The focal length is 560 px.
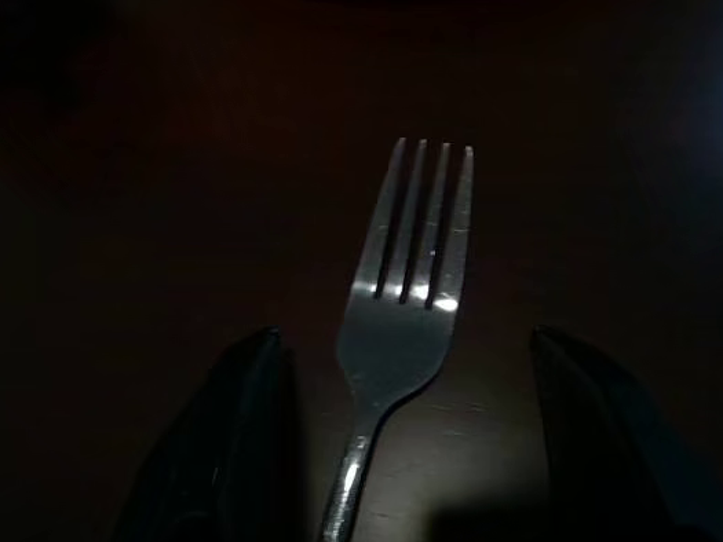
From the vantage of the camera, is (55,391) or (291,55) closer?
(55,391)

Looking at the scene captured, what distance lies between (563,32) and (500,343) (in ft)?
0.283

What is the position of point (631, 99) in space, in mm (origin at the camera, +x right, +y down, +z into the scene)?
(64, -41, 135)

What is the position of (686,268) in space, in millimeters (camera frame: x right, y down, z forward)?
(66, 0, 116)

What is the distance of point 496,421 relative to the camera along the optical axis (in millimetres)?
106

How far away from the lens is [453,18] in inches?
5.92

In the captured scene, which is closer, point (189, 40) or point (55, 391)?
point (55, 391)

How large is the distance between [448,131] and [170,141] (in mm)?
71

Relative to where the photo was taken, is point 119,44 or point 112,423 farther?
point 119,44

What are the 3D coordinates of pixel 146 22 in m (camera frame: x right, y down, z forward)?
(-0.065, -0.075, 0.166)

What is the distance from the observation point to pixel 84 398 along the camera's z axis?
0.370ft

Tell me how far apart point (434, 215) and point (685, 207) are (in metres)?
0.054

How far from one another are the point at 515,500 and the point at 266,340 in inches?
2.08

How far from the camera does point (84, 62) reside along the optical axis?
6.35 inches

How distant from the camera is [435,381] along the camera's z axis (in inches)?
4.33

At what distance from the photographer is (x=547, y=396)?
9.2cm

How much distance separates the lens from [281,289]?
0.121m

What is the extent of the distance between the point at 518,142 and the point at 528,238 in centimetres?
2.5

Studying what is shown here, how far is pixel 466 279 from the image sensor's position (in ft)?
0.386

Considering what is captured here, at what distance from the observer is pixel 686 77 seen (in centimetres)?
13.6

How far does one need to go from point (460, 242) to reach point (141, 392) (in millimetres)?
73
